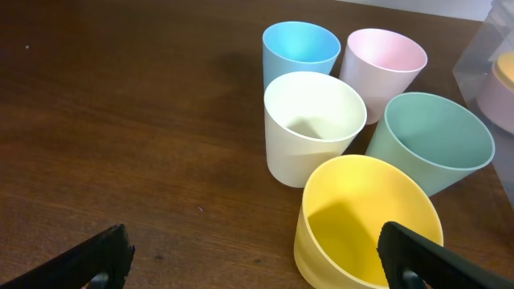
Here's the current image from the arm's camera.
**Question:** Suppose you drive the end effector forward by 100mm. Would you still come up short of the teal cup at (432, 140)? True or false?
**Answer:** true

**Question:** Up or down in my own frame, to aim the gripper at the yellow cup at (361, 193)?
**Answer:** down

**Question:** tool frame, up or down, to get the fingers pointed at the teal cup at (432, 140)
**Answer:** down

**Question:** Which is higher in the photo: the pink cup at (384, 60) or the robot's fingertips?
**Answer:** the pink cup at (384, 60)

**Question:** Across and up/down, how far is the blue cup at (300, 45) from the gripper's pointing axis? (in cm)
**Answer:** right by 4.7, then up by 4.5

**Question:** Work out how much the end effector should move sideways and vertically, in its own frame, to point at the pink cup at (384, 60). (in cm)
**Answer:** right by 14.0, then up by 3.0

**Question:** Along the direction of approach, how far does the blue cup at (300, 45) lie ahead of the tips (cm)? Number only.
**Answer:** 23.4

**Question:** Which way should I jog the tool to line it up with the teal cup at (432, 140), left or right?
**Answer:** right

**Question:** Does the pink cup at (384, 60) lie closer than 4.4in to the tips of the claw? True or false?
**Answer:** false

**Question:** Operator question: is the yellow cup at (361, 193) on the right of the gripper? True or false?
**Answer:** true

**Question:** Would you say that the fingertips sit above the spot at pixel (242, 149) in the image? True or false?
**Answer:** false

